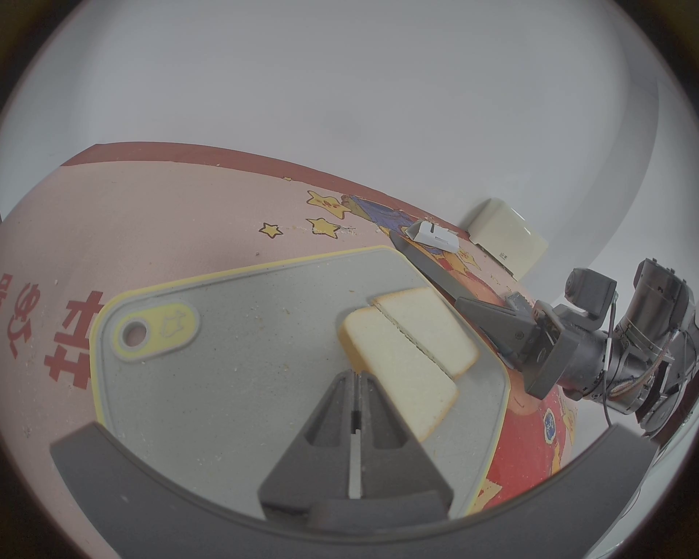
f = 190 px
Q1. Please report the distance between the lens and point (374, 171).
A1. 0.383 metres

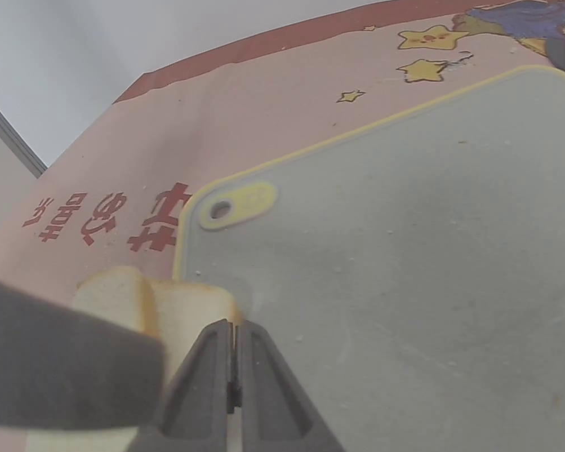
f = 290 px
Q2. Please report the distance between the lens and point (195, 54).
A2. 0.430 metres

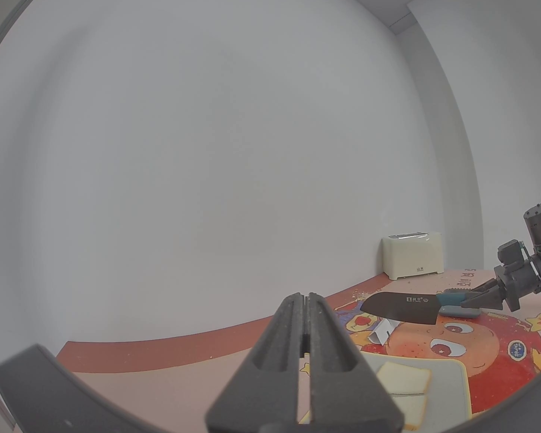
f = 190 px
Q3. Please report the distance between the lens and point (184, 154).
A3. 0.440 metres

